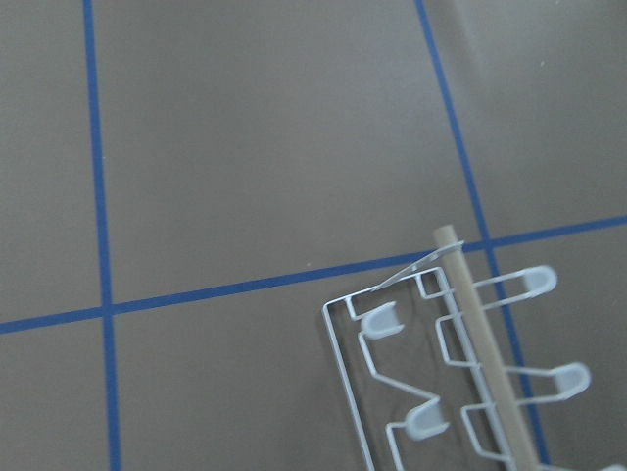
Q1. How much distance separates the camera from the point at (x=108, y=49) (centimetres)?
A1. 52.5 centimetres.

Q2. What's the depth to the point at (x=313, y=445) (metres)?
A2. 0.438 metres.

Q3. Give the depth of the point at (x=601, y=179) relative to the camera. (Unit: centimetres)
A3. 55.9 centimetres.

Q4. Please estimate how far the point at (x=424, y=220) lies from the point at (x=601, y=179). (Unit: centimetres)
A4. 22.7 centimetres.

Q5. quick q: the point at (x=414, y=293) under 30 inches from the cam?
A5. Yes.

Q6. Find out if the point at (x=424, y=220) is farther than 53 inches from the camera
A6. No.

